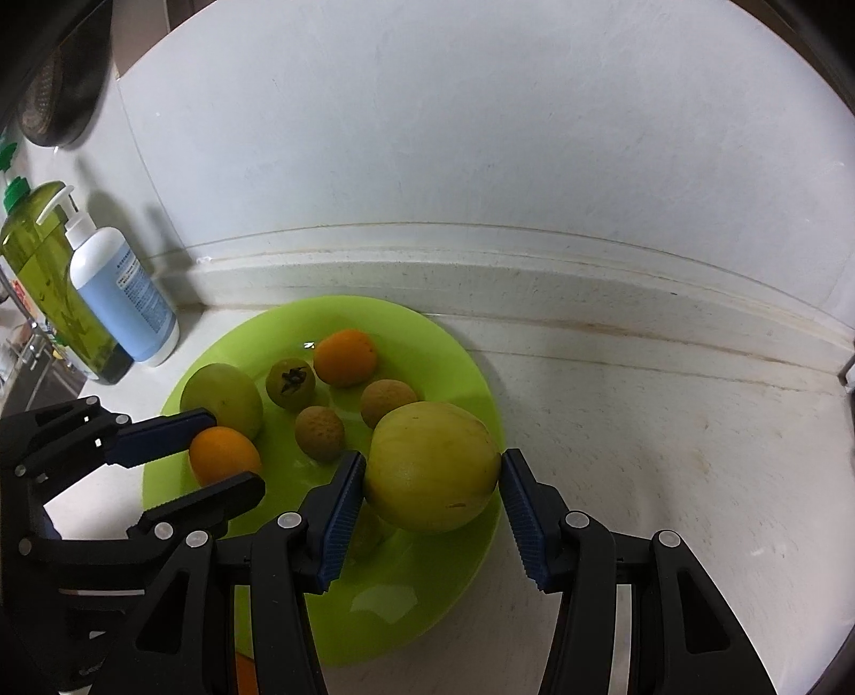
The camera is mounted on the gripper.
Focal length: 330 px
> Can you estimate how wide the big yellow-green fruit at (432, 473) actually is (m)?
0.044 m
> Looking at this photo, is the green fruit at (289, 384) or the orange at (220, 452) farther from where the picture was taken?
the green fruit
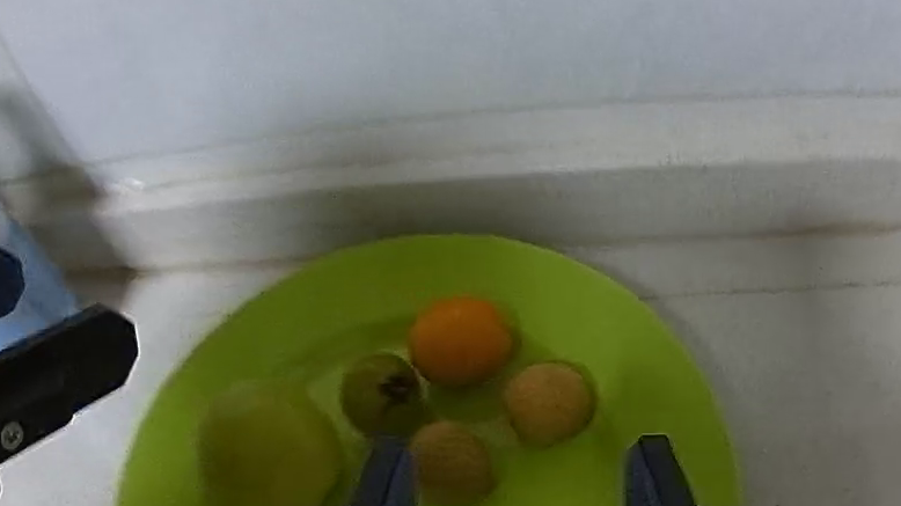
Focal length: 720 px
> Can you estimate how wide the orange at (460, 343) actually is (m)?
0.036 m
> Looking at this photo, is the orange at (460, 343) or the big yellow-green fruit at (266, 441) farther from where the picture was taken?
the orange
